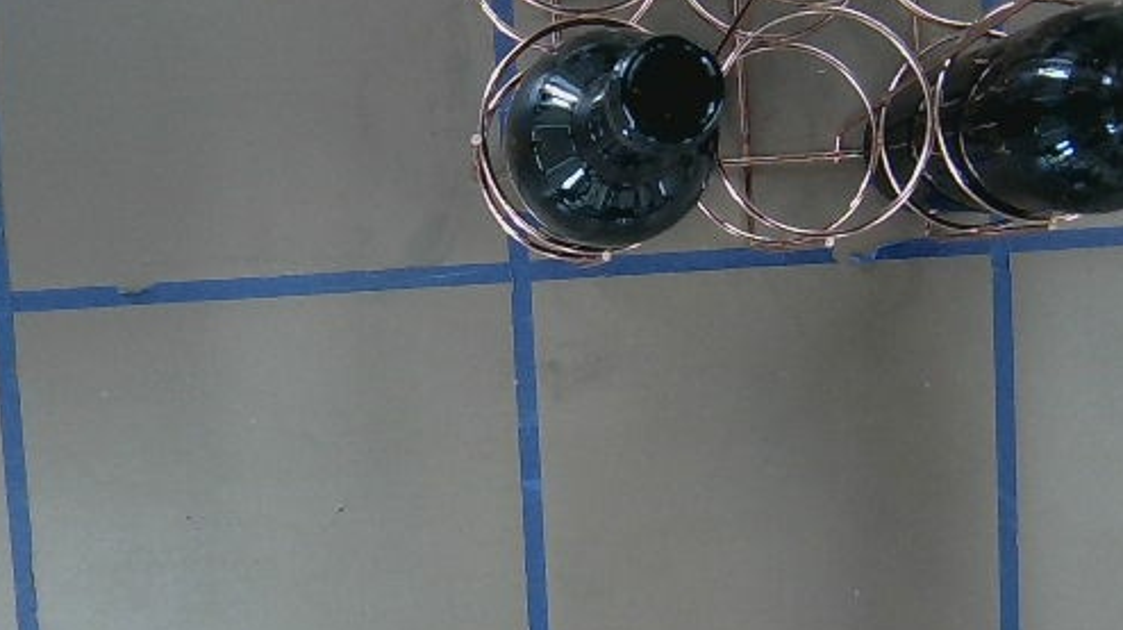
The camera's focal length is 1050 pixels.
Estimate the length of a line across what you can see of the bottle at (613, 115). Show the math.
Real span ≈ 7.2 cm
Edge pixels: (594, 247), (627, 29)
Apparent span = sqrt((627 - 594)^2 + (247 - 29)^2) = 220 px
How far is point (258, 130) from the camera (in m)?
0.497
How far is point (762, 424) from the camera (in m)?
0.522
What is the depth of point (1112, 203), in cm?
36.2
